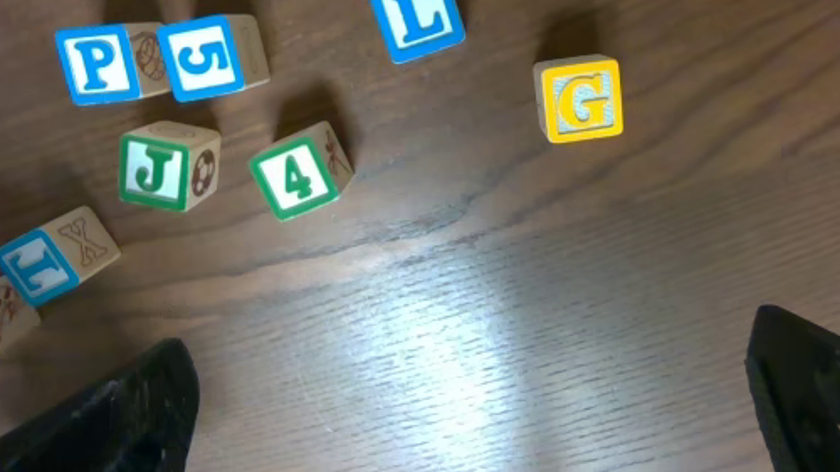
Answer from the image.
Viewing this photo on a small screen that starts at the top and scrolls down, which of the wooden cube seen at (x=168, y=157) or the wooden block seen at (x=57, y=256) comes into view last?
A. the wooden block
B. the wooden cube
Answer: A.
Would a small move of the gripper to the camera's left take it farther from the wooden cube seen at (x=168, y=157)?
A. yes
B. no
Answer: B.
Would at least one of these be false in the camera view: 'the wooden cube seen at (x=168, y=157) is right of the gripper', 'the gripper is left of the wooden cube seen at (x=168, y=157)'?
A. no
B. yes
Answer: B.
